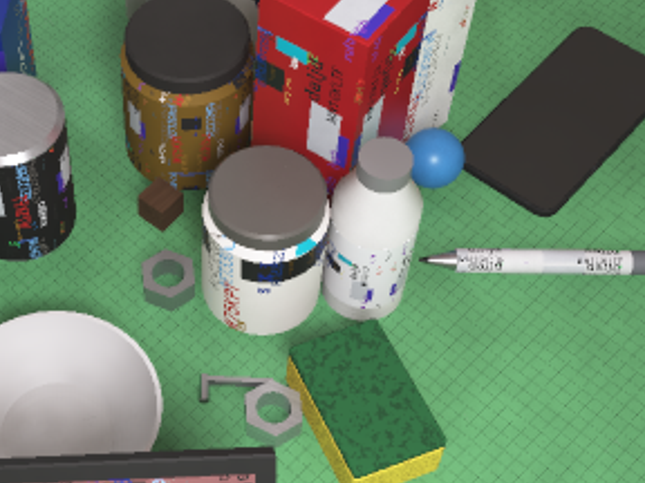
- Estimate how far from the lens the can at (12,164) is.
- 77.0 centimeters.
- Estimate the camera's range to the spot at pixel (269,124).
- 81.7 centimeters.
- how far is it the ball at (435,157) to the spot at pixel (516,358)
- 13.7 centimeters.
- Where along the depth axis is the spot at pixel (610,271), counting from the camera?
- 87.9 centimeters.
- What's the distance to the ball at (435,157) from the camera position?
- 88.6 centimeters.
